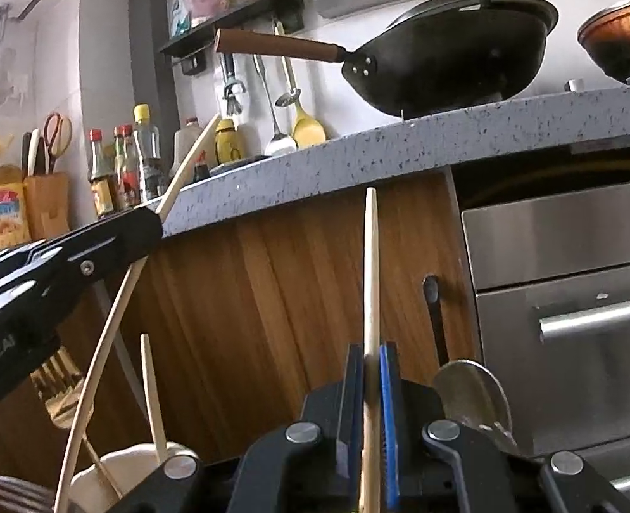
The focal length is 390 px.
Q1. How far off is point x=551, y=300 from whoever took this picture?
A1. 31 cm

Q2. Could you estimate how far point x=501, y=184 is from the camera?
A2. 33 cm

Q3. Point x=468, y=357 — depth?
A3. 34 cm

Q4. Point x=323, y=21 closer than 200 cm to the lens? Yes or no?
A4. yes

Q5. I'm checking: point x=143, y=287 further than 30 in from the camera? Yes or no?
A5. no

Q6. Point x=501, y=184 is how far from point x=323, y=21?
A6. 77 cm

